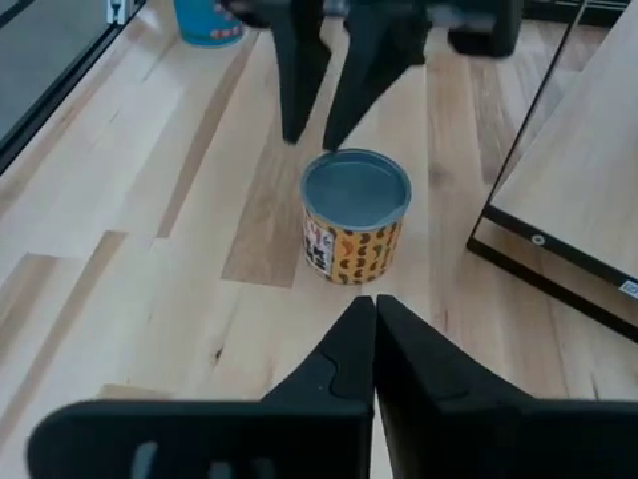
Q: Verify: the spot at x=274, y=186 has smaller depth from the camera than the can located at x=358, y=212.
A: nope
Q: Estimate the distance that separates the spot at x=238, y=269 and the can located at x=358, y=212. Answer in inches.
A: 3.8
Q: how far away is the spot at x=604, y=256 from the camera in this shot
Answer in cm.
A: 24.8
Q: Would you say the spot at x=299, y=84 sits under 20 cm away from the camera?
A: nope
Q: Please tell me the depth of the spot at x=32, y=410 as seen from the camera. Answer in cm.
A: 22.4
